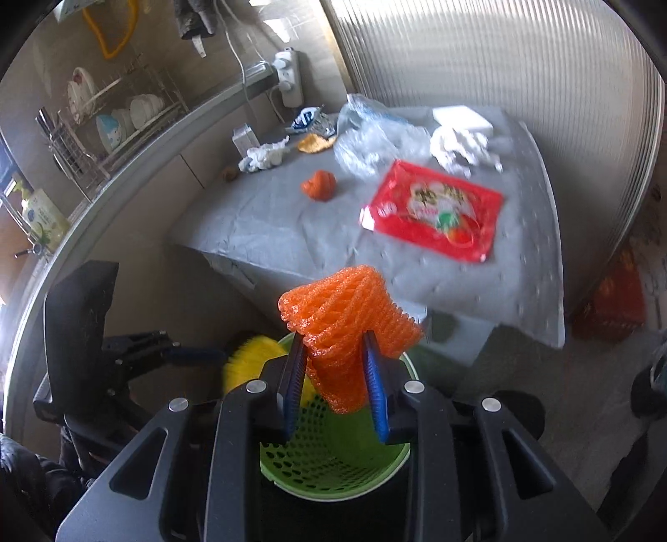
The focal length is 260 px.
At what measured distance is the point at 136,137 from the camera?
0.518 meters

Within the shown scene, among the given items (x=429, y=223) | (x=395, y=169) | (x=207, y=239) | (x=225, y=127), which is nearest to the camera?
(x=429, y=223)

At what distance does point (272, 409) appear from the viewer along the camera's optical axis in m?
0.072

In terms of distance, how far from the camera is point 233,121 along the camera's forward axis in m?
0.491

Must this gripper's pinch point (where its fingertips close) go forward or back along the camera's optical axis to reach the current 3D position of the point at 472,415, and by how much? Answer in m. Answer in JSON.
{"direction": "back", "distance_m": 0.064}

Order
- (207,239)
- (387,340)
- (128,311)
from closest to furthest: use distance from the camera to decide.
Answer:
(387,340)
(207,239)
(128,311)

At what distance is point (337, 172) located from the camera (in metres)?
0.319

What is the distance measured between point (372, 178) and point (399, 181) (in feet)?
0.203

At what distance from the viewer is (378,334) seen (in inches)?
5.25

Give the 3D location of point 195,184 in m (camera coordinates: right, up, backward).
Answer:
(-0.286, 0.186, -0.461)

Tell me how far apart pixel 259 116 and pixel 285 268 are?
0.510m

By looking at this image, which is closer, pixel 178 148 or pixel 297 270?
pixel 297 270

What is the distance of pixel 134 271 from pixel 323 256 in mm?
393

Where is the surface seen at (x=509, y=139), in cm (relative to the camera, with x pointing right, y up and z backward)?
(24.9, 18.8, -26.3)

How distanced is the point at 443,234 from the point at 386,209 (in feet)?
0.181

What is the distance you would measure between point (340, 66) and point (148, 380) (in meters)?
0.791

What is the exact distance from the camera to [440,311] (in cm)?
17.5

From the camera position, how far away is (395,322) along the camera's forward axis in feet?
0.470

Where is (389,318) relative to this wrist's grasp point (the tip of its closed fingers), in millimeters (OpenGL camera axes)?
(31, 11, -12)

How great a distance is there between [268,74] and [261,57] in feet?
0.196

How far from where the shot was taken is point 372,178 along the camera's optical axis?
28.7 centimetres

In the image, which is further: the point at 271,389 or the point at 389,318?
the point at 389,318

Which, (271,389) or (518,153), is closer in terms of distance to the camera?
(271,389)

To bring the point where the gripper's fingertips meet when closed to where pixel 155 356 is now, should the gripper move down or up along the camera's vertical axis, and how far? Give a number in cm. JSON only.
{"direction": "down", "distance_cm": 3.7}

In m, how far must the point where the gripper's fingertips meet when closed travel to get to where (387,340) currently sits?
0.030

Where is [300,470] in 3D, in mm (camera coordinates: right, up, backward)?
(-50, -309, -316)

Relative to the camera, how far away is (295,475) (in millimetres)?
287
